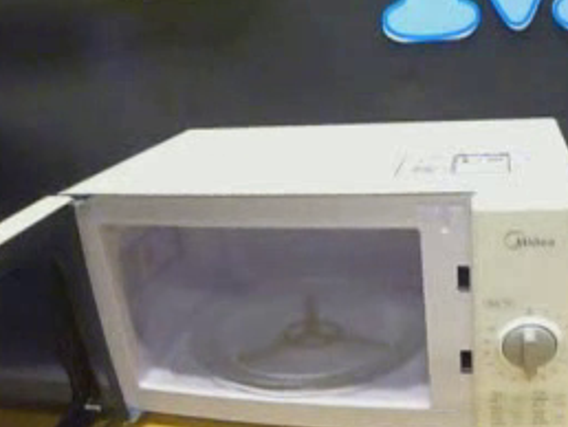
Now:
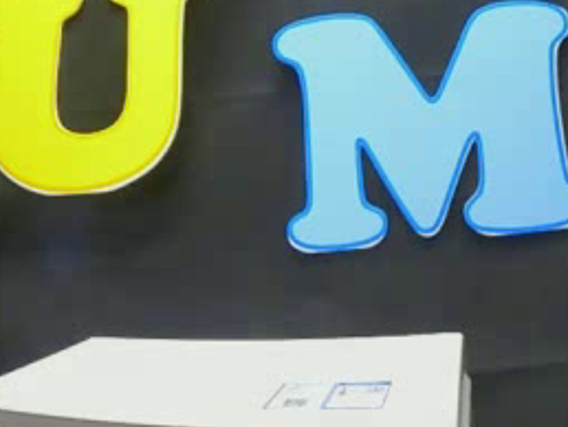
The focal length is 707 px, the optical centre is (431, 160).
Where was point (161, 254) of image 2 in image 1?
[254, 45]
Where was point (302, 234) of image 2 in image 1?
[397, 23]
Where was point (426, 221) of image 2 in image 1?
[516, 14]
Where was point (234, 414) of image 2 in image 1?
[368, 181]
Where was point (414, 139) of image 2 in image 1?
out of view
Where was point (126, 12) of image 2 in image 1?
out of view
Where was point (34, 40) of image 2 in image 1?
out of view
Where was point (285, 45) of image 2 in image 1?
out of view
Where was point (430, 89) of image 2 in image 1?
out of view
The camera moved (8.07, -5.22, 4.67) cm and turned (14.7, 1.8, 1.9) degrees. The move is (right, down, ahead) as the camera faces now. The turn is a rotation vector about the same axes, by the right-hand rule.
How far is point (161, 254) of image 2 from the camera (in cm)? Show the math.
In image 1: (254, 45)
Lens distortion: too large to triangulate
Depth by eye ≈ 77.9 cm
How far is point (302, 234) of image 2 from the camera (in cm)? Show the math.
In image 1: (397, 23)
Lens distortion: too large to triangulate
Depth by eye ≈ 78.6 cm
